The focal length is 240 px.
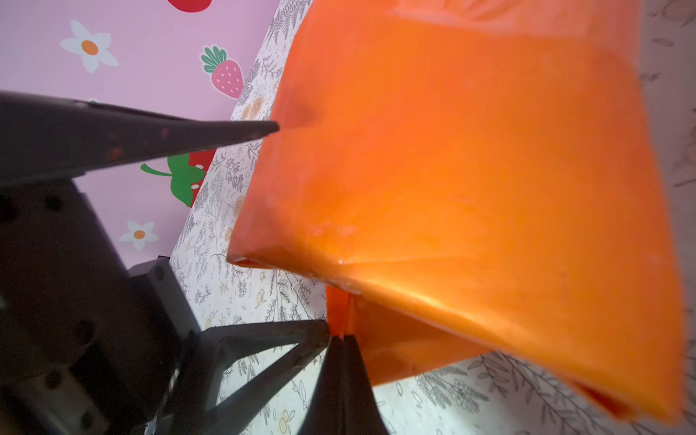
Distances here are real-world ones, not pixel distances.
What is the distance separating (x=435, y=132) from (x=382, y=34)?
0.054 m

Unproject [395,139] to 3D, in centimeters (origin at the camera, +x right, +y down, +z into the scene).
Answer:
(1.7, -2.3, 8.2)

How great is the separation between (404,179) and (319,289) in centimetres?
13.9

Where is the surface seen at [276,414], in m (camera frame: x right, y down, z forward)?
(-0.052, 0.144, 0.186)

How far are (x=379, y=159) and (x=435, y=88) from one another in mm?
28

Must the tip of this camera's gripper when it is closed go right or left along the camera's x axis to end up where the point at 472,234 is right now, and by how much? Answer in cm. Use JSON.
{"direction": "right", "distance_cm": 3.2}

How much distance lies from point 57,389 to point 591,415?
17.3cm

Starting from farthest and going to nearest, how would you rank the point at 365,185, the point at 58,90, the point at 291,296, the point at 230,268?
1. the point at 58,90
2. the point at 230,268
3. the point at 291,296
4. the point at 365,185

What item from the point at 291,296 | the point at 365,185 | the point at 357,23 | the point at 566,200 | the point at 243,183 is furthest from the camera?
the point at 243,183

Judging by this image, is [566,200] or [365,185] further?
[365,185]

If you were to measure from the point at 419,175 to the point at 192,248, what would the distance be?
1.503ft

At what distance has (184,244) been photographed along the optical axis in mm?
457

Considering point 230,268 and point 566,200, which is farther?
point 230,268

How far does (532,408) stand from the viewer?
9.6cm

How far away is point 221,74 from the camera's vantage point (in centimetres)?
50.1

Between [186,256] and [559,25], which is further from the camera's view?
[186,256]

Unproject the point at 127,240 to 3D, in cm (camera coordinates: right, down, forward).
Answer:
(-44.7, 5.2, 50.1)

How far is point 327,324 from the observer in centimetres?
12.0

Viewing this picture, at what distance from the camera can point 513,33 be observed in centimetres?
7.5

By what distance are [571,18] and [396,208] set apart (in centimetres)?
7.0

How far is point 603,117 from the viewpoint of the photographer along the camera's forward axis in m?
0.059

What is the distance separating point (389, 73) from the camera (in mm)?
93

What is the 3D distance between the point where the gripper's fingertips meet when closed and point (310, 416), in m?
0.036

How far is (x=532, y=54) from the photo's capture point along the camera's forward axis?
2.76 inches

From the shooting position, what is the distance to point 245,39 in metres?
0.507

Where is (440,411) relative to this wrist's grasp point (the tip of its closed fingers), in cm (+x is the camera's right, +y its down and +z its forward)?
(4.5, 3.8, 2.1)

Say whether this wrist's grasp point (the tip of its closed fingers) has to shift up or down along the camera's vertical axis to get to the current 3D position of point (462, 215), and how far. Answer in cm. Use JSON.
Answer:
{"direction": "up", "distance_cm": 5.0}
